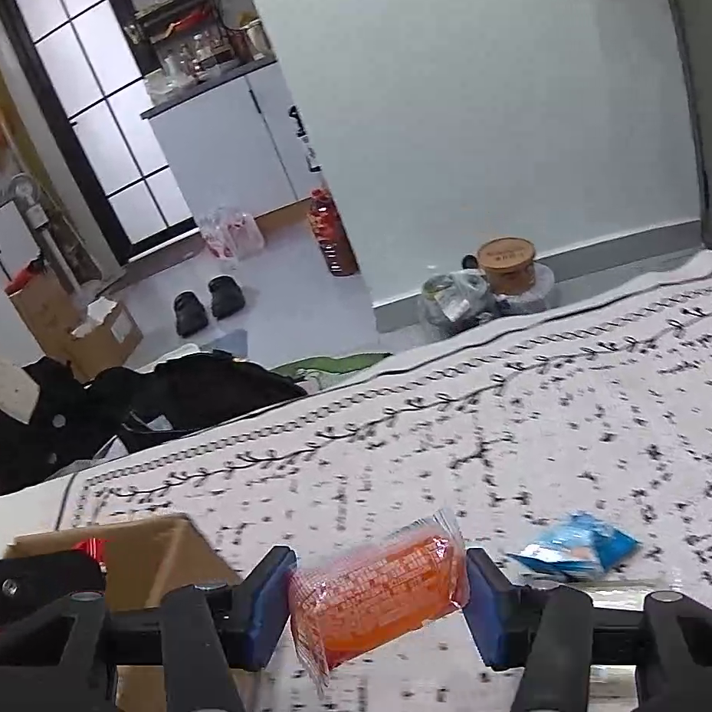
If the image were spun a whole turn in its own plane, would the blue packet at <574, 546> lie to the left or right of the orange packet at <378, 594>?
[a] left [b] right
=> b
Is the pixel column number of the blue packet at <574, 546> higher than that of the image's centre column?
[a] no [b] yes
=> b
